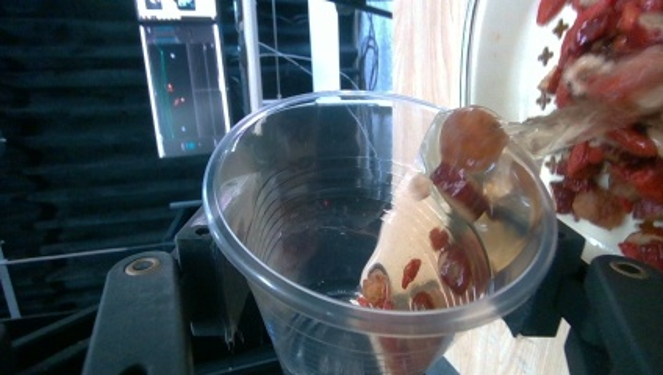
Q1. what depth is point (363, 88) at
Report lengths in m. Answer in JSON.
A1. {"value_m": 2.111}

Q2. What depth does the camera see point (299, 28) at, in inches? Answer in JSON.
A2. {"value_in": 78.7}

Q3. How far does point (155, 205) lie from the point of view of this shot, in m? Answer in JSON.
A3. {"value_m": 2.049}

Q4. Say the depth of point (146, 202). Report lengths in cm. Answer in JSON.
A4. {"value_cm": 203.8}

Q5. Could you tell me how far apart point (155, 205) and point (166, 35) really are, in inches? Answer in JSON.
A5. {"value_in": 38.6}

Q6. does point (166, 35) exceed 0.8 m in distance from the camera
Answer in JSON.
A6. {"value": true}

